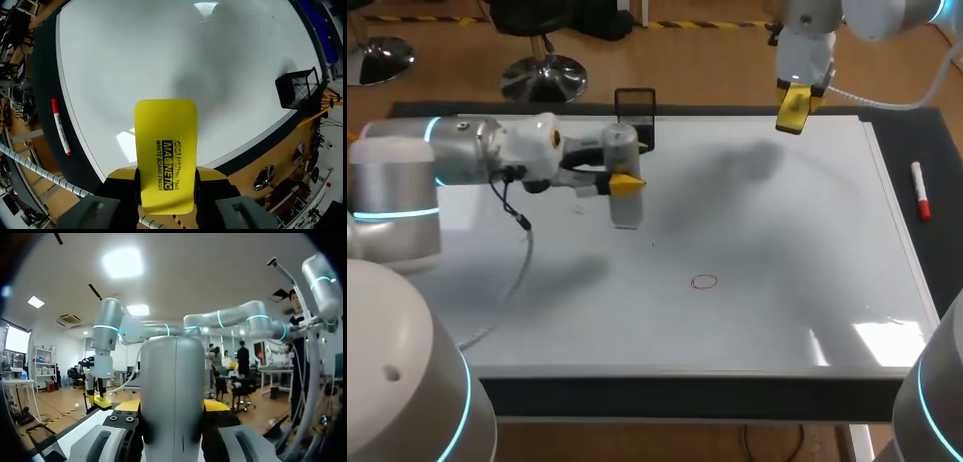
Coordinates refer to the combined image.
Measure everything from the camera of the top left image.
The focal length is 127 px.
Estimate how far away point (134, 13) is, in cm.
19.7
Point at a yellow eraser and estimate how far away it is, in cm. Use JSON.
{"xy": [165, 140], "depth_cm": 9.0}
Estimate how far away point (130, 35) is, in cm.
20.3
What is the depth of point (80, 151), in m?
0.230
